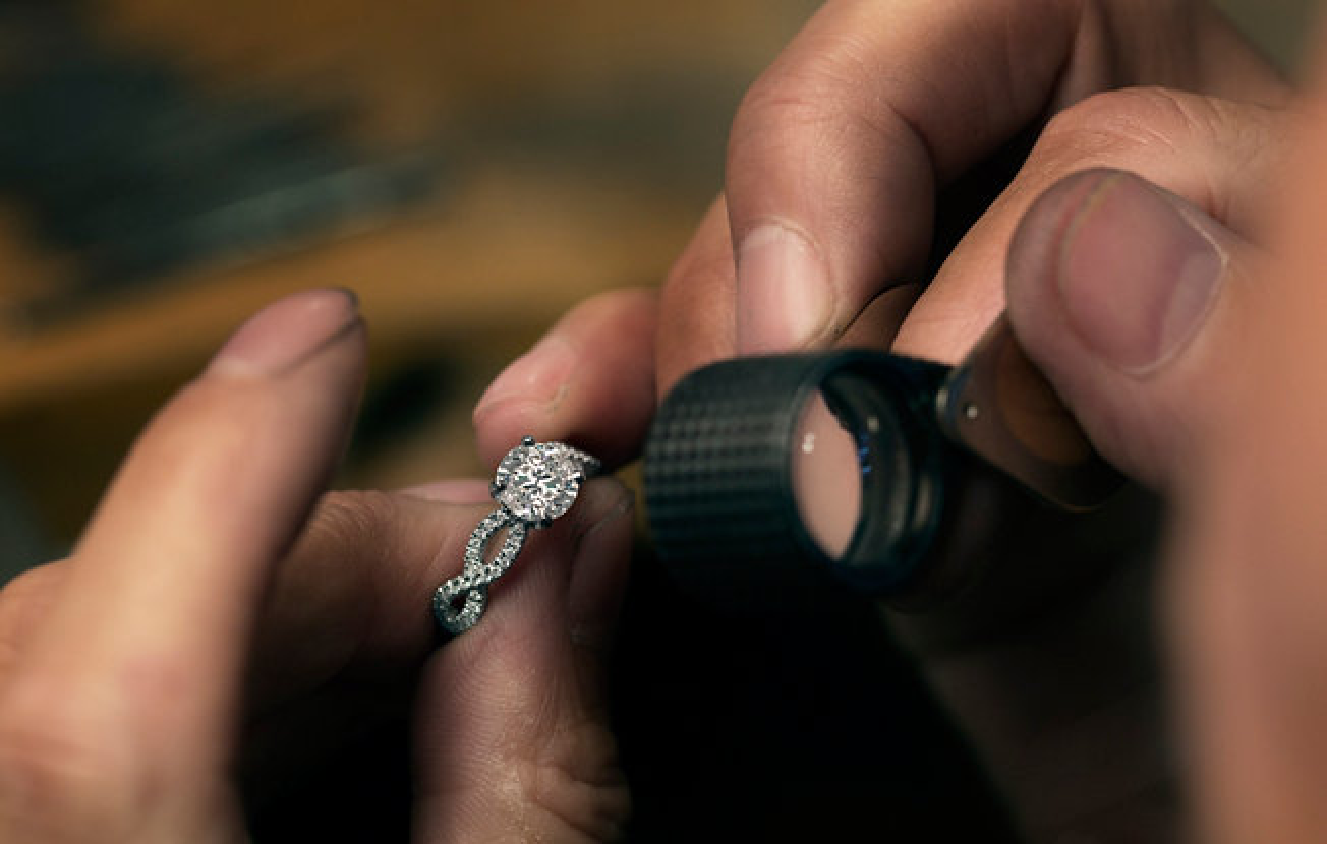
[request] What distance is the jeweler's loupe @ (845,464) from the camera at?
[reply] 175 millimetres
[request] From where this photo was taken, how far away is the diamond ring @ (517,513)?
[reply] 194 millimetres
